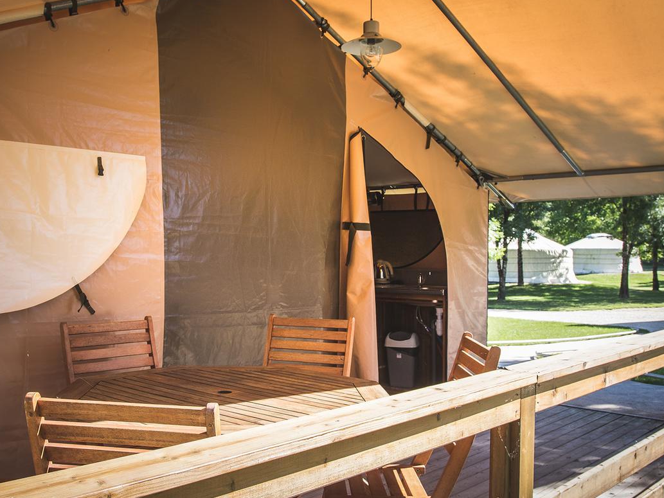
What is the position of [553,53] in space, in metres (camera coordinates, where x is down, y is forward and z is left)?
(-1.18, 3.77, -1.33)

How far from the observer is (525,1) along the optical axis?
3.37 m

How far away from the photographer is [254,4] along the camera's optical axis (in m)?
3.94

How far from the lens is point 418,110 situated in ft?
16.0

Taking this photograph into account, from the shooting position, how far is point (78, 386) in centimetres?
238

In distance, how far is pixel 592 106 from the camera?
14.0 ft

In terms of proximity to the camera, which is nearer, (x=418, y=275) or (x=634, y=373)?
(x=634, y=373)

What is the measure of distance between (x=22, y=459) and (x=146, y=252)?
1.19 metres

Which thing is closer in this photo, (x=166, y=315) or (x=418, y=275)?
(x=166, y=315)

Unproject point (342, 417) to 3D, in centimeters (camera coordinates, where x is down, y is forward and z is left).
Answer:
(35, 127, -2)

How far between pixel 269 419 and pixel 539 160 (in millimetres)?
3958

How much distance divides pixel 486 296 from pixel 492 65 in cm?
237

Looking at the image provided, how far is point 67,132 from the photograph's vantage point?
3084 millimetres

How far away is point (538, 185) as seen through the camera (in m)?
5.71

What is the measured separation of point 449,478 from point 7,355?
2128mm

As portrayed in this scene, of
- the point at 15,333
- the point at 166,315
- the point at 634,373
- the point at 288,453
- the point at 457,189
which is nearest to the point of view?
the point at 288,453

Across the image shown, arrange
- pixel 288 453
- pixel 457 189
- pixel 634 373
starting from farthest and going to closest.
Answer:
pixel 457 189 → pixel 634 373 → pixel 288 453

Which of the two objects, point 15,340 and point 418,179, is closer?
point 15,340

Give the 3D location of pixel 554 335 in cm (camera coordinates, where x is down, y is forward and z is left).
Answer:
(137, 986, -349)

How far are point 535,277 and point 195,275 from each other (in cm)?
2087

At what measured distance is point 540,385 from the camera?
184cm

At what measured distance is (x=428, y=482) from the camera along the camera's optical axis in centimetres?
338

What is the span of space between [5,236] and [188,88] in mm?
1336
